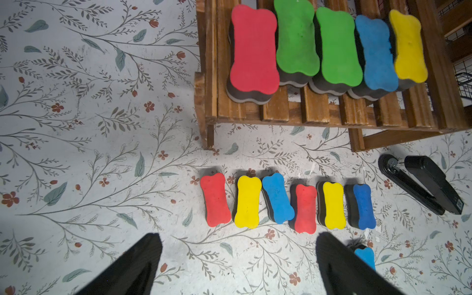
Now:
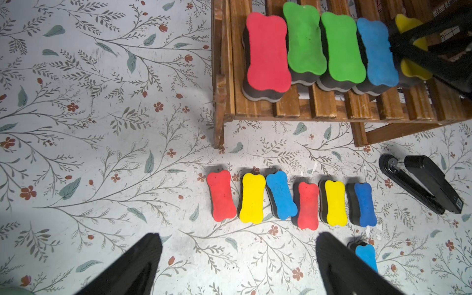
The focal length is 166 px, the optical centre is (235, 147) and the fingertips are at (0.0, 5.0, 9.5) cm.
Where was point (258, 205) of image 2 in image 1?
[254, 208]
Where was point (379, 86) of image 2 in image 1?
[377, 90]
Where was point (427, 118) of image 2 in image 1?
[428, 126]
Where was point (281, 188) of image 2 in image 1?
[278, 191]
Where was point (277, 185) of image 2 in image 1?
[274, 188]
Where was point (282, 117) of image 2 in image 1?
[269, 121]
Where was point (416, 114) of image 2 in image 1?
[416, 121]
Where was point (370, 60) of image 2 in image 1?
[368, 61]
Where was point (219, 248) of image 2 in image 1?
[213, 253]
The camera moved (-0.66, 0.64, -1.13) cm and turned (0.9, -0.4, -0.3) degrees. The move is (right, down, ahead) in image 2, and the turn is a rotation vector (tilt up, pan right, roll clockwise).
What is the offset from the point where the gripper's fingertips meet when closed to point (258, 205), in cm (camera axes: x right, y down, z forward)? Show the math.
In image 1: (254, 208)
Lens distortion: small
Without the rotation = (254, 208) rotated by (-0.9, 0.4, 0.3) degrees = (255, 211)
Disparity in y = 211 − 205 = 6 px, too small to triangulate
Depth ≈ 26.0 cm
Right of the camera ≈ 3.7 cm
Down from the camera ≈ 8.5 cm
Offset = (right, down, depth) − fingertips = (3.7, 8.5, 26.0) − (0.0, 5.0, 9.5) = (3.7, 3.5, 16.5) cm
If I closed now, would that point be between the fingertips? no
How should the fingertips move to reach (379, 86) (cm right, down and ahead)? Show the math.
In image 1: (377, 90)
Lens distortion: small
Without the rotation = (377, 90) rotated by (-0.9, 0.4, 0.3) degrees = (379, 93)
Disparity in y = 93 − 86 = 7 px, too small to triangulate
Depth ≈ 15.9 cm
Right of the camera ≈ 13.9 cm
Down from the camera ≈ -5.5 cm
Offset = (right, down, depth) − fingertips = (13.9, -5.5, 15.9) − (0.0, 5.0, 9.5) = (13.9, -10.5, 6.4) cm
If I closed now, would that point be between the fingertips? no
